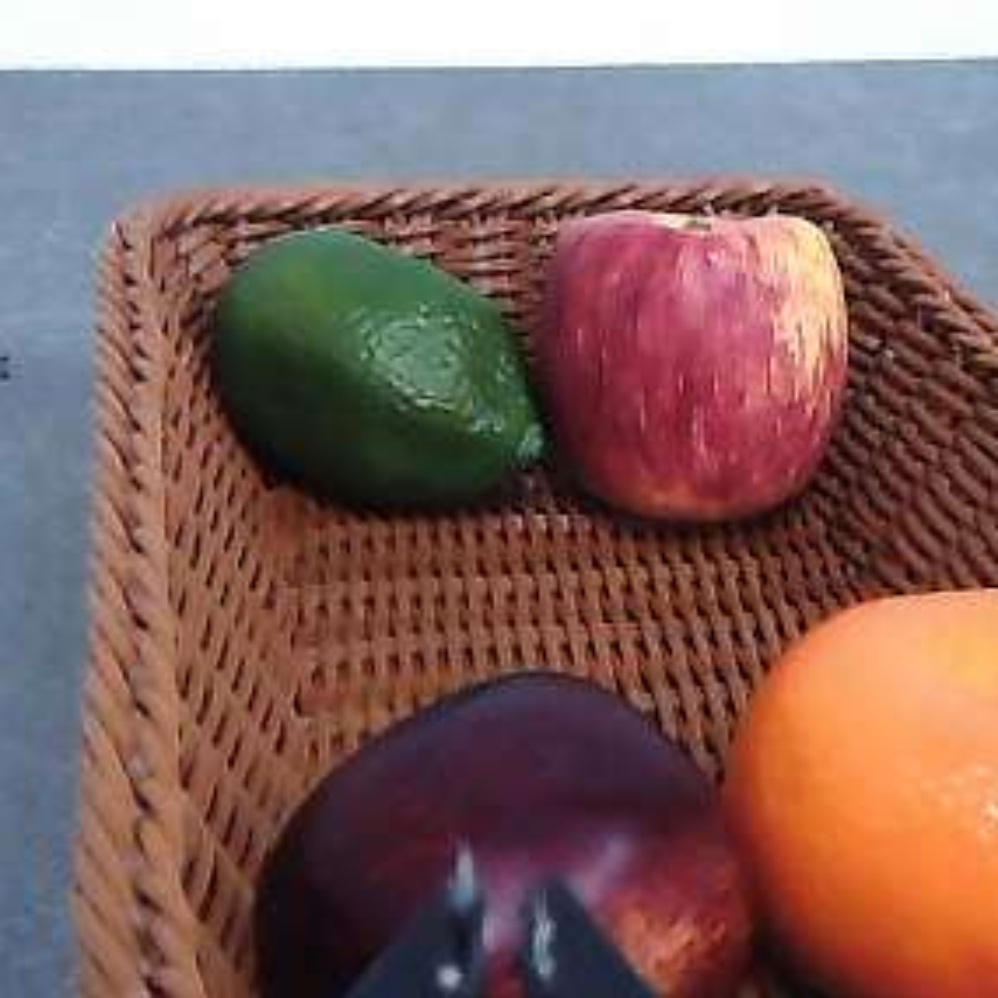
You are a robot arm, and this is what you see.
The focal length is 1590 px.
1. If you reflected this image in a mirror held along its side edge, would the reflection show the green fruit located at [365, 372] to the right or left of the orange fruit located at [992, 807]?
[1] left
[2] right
2
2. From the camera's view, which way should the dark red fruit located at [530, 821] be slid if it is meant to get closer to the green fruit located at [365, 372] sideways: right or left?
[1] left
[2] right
1
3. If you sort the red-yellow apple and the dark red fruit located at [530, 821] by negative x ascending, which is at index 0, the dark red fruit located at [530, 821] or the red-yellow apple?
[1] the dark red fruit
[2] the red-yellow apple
2
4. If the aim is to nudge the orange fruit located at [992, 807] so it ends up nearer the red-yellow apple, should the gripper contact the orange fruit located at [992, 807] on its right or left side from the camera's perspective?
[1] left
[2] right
2
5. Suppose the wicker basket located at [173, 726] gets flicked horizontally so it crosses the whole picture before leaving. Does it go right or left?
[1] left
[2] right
2
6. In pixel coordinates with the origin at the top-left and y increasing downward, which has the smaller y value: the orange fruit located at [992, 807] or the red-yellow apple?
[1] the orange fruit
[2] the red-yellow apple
2
